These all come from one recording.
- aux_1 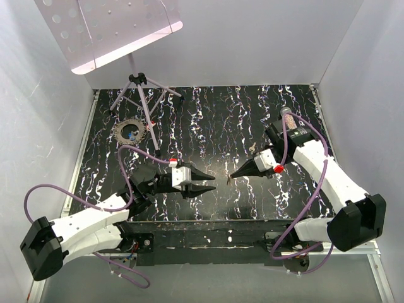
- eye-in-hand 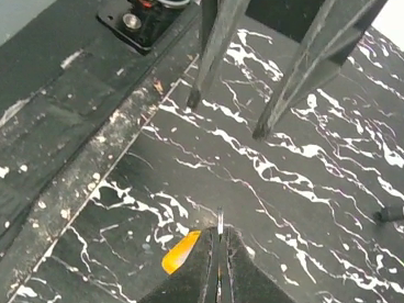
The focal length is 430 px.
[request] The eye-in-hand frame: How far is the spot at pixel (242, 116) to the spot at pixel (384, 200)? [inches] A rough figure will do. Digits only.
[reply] 8
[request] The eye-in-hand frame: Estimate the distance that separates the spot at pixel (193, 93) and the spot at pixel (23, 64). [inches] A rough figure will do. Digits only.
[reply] 12
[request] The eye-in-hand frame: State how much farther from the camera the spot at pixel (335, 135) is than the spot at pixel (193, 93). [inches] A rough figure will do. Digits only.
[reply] 15
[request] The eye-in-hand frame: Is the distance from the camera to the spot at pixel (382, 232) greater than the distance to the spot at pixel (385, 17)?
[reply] no
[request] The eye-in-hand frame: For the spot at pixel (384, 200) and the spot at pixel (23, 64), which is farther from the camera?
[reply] spot at pixel (384, 200)
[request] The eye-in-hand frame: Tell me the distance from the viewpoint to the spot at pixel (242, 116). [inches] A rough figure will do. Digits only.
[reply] 20
